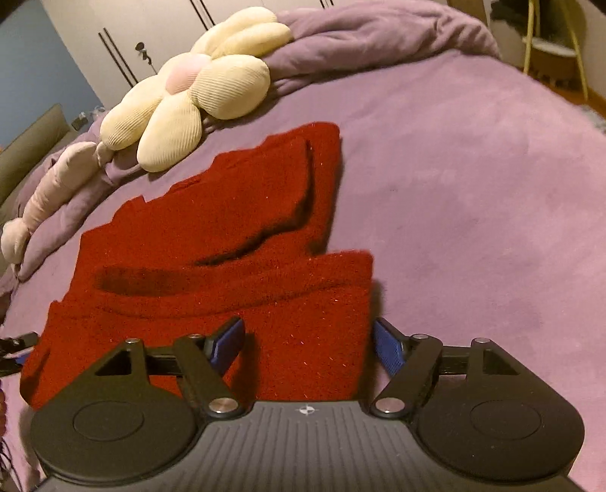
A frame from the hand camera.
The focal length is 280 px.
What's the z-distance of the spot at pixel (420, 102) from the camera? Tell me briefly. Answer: From the lens, the spot at pixel (420, 102) is about 29.9 cm away.
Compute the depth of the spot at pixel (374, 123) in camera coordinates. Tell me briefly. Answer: In this image, the depth of the spot at pixel (374, 123) is roughly 30.0 cm.
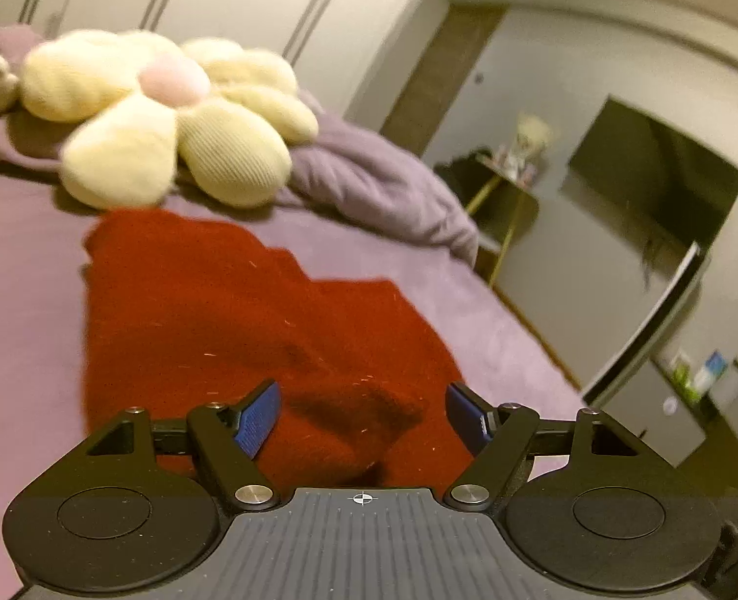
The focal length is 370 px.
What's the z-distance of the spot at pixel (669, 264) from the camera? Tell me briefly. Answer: From the lens, the spot at pixel (669, 264) is about 135.6 cm away.
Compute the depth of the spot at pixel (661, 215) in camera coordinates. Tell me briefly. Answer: In this image, the depth of the spot at pixel (661, 215) is roughly 130.8 cm.
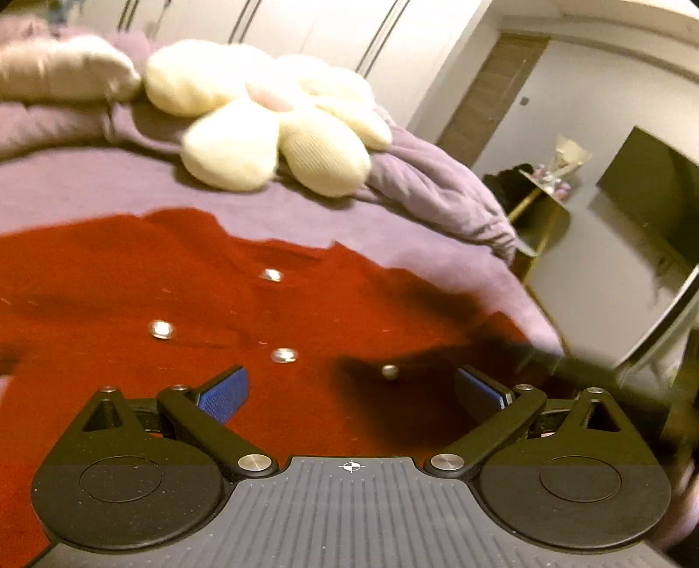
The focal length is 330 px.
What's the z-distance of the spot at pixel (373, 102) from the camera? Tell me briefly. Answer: From the lens, the spot at pixel (373, 102) is about 72.3 cm away.
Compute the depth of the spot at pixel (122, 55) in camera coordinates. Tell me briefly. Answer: In this image, the depth of the spot at pixel (122, 55) is roughly 32.0 cm.
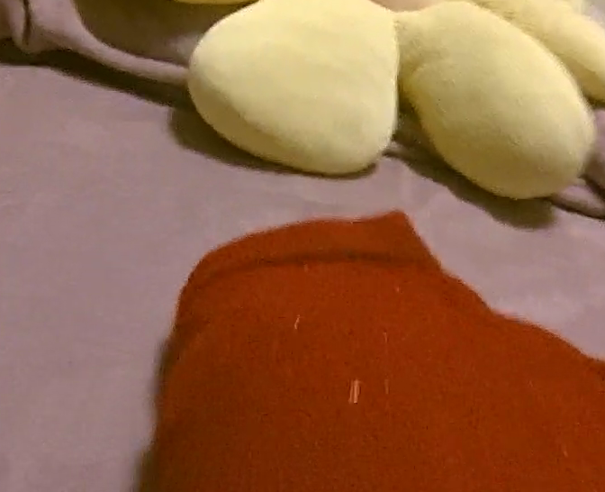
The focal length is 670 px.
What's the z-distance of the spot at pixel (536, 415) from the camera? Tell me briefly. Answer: From the lens, the spot at pixel (536, 415) is about 21.0 cm away.
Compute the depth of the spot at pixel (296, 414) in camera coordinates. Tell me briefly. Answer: In this image, the depth of the spot at pixel (296, 414) is roughly 17.9 cm.
